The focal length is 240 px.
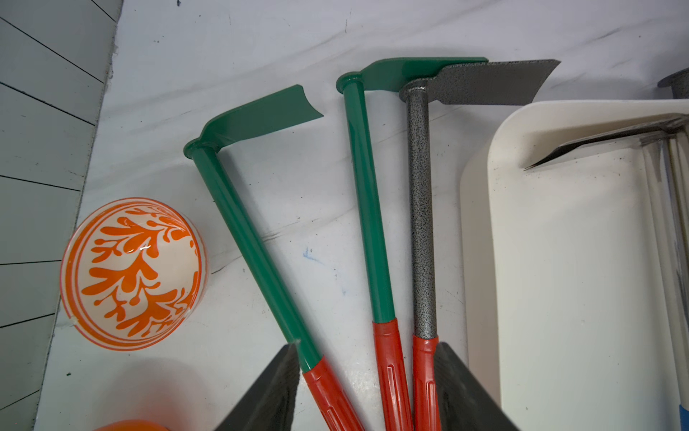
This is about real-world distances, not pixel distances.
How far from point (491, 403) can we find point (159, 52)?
39.3 centimetres

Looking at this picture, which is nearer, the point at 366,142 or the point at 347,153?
the point at 366,142

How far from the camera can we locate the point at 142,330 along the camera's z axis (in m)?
0.203

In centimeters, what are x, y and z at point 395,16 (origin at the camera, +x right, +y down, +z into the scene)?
(4.6, -21.5, 27.7)

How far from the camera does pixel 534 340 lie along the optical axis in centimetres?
24.3

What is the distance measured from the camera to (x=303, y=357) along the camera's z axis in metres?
0.221

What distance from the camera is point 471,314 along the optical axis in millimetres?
234

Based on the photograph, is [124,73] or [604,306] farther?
[124,73]

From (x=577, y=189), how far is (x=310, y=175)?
284 millimetres

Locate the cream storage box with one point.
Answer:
(481, 224)

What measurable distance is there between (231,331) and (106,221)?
0.140m

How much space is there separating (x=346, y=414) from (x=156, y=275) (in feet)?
0.714

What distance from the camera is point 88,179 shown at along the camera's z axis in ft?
0.838

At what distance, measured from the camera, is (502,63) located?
0.659 ft

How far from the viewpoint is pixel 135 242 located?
22.6 centimetres

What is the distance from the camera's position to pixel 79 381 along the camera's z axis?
0.779 feet

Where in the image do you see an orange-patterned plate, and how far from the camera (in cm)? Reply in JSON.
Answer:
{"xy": [134, 272], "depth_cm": 22.7}

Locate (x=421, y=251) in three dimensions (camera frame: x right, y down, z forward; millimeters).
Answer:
(63, 31, 229)

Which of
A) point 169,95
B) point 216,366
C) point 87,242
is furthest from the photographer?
point 169,95
